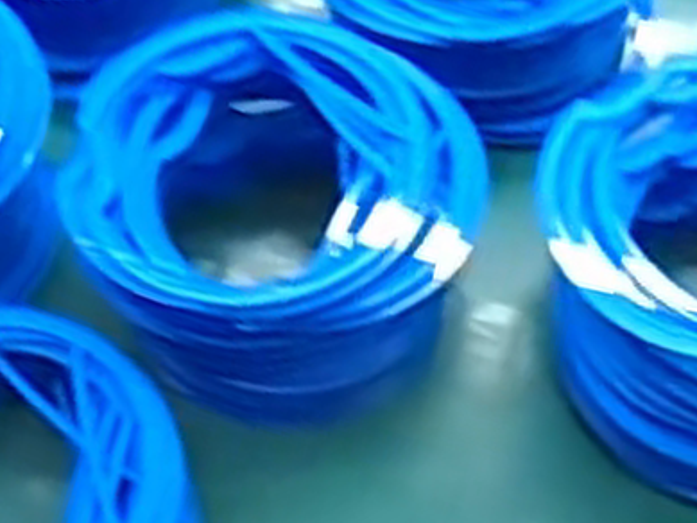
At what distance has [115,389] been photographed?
14.43 inches

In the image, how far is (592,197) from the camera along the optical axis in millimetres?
379

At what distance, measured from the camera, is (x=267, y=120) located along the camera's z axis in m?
0.432

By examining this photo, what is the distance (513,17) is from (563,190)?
71mm

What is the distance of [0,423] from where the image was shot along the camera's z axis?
0.395 meters

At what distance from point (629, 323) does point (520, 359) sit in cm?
4.6

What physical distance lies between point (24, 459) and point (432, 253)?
0.131m

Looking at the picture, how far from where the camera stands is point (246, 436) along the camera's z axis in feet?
1.299

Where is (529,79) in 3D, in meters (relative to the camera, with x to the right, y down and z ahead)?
(0.056, -0.056, 0.445)

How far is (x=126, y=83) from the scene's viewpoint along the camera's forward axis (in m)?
0.394

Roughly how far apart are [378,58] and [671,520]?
0.151 metres

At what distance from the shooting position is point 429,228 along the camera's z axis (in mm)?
371

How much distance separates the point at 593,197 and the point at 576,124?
0.021m

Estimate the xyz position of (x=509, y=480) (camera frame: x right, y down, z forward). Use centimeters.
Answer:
(4.4, 6.1, 38.8)

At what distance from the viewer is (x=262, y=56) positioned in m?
0.406

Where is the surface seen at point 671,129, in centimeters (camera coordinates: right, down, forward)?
(8.9, -3.6, 39.5)

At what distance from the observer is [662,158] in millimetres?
394
